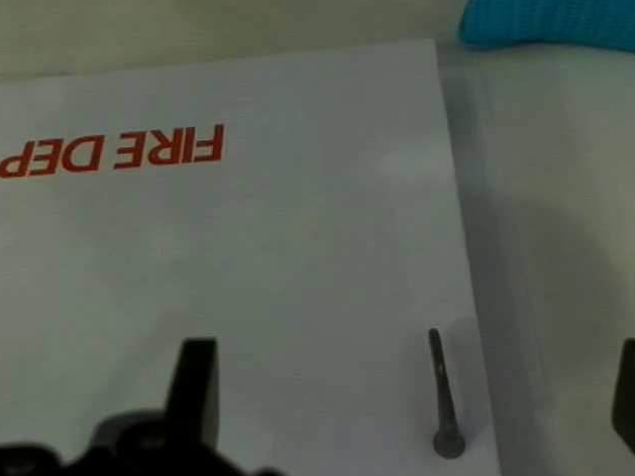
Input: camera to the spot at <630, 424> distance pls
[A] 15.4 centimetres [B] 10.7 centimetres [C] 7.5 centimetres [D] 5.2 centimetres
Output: A
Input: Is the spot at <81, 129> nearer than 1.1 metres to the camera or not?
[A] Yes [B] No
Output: A
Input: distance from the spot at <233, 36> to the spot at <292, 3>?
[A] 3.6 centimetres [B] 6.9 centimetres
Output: B
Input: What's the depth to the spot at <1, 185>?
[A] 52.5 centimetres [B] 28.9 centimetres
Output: A
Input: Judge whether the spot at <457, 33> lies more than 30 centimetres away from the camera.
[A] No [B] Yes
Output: B
